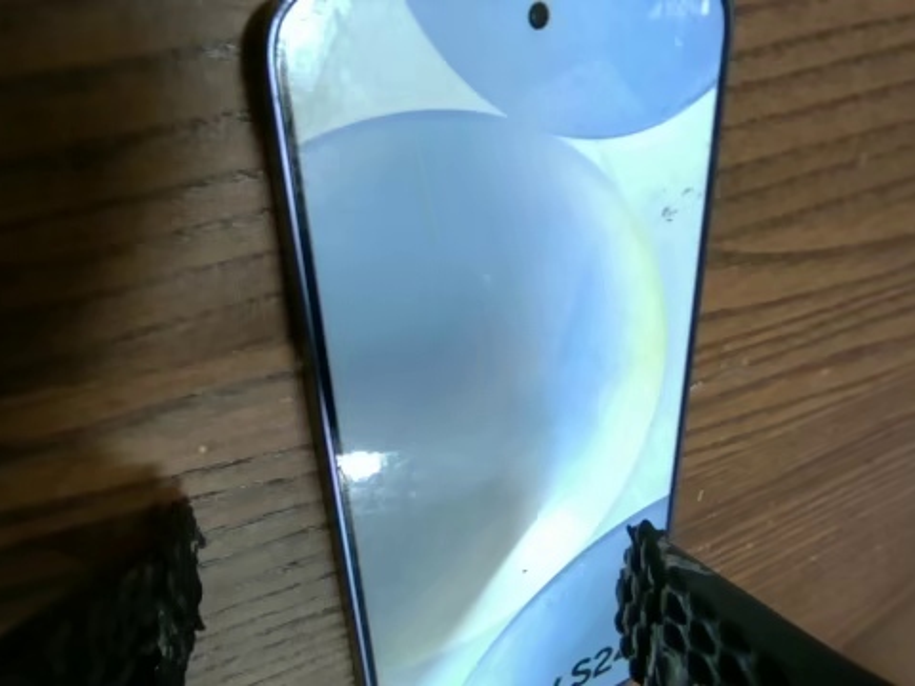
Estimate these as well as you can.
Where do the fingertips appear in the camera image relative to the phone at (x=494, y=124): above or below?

The fingertips appear below the phone at (x=494, y=124) in the camera image.

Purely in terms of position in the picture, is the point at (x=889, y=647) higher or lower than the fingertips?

The point at (x=889, y=647) is lower in the picture.

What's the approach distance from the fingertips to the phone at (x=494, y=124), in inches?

Around 0.8 inches forward.

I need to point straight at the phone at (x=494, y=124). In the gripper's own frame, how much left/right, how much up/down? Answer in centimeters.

Go 1.2 centimeters to the right and 6.2 centimeters up.

